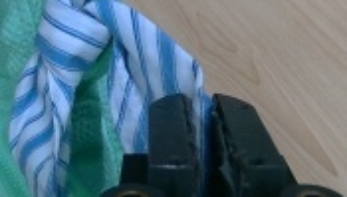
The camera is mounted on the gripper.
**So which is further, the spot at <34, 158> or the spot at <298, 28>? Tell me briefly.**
Probably the spot at <298, 28>.

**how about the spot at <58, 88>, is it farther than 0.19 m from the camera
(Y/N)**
N

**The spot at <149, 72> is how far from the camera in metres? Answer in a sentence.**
It's 0.095 m away.

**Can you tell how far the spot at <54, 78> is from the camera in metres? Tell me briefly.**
Looks like 0.097 m.

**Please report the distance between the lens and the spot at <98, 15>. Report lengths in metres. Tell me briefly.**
Somewhere near 0.099 m.

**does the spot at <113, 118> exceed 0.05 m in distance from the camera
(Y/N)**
Y

